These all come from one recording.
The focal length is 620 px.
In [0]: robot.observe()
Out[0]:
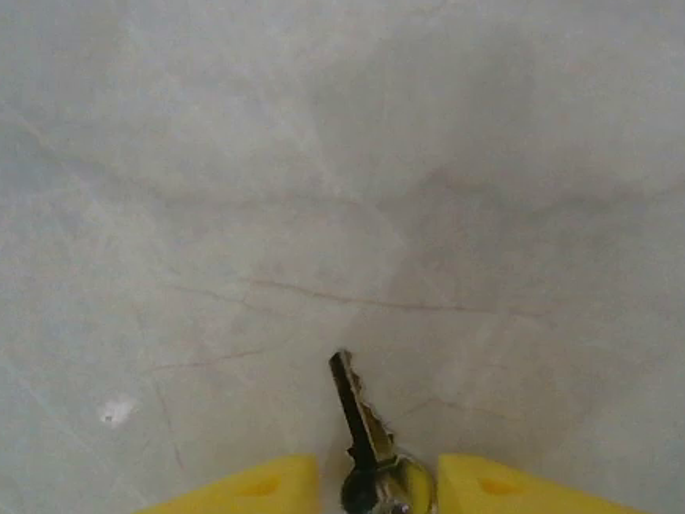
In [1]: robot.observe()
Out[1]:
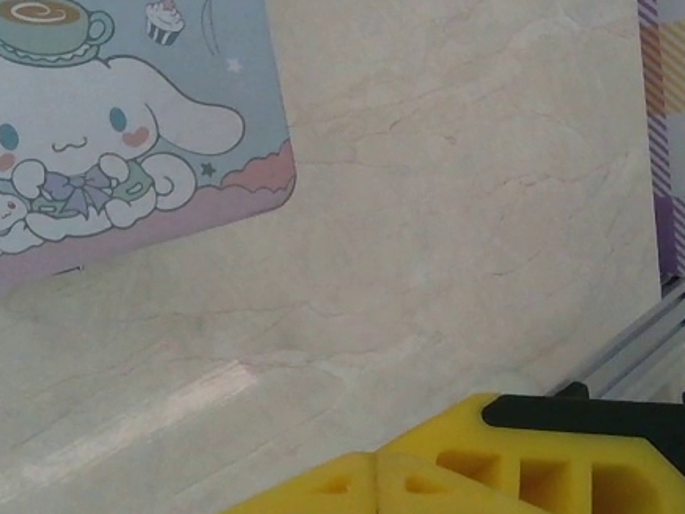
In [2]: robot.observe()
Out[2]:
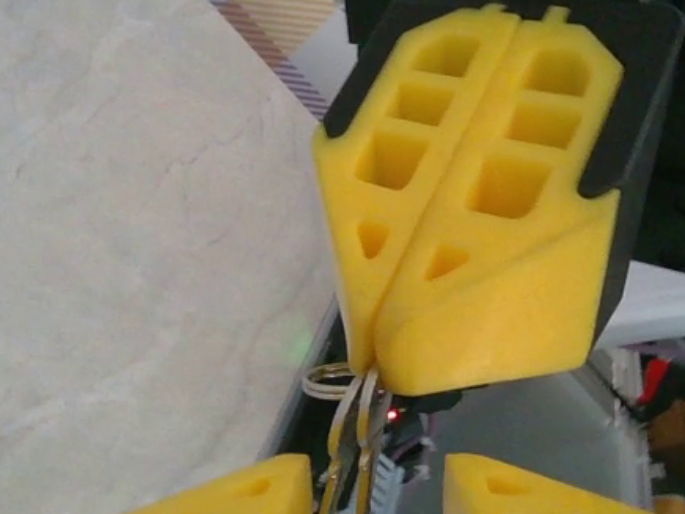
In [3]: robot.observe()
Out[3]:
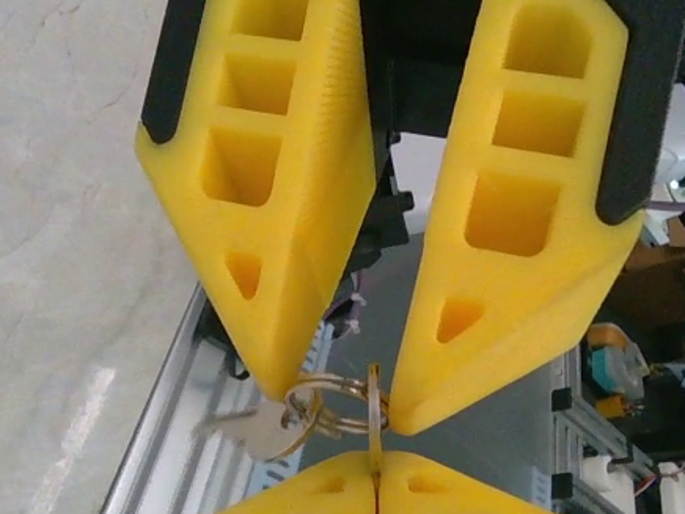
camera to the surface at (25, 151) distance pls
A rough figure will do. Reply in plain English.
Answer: As far as I can tell, the surface at (25, 151) is 0.40 m from the camera.
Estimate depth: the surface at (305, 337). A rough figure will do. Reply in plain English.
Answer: Seen from the camera, the surface at (305, 337) lies at a depth of 0.09 m.
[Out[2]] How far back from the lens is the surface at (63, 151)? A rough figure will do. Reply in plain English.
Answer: The distance between the lens and the surface at (63, 151) is 0.43 m.
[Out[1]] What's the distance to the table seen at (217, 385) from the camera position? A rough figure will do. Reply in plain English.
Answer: The estimated depth of the table seen at (217, 385) from the camera is 0.33 m.
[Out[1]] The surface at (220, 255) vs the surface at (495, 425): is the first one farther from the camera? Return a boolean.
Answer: True
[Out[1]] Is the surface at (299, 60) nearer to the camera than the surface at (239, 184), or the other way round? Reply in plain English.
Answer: Of the surface at (239, 184) and the surface at (299, 60), the lower depth value goes to the surface at (239, 184).
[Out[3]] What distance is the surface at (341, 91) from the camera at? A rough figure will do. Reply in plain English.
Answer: From the lens, the surface at (341, 91) is about 0.09 m away.
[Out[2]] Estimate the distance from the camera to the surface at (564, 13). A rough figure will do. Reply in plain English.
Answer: From the lens, the surface at (564, 13) is about 0.10 m away.
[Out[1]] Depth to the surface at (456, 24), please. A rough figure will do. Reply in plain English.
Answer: The image puts the surface at (456, 24) at a depth of 0.41 m.
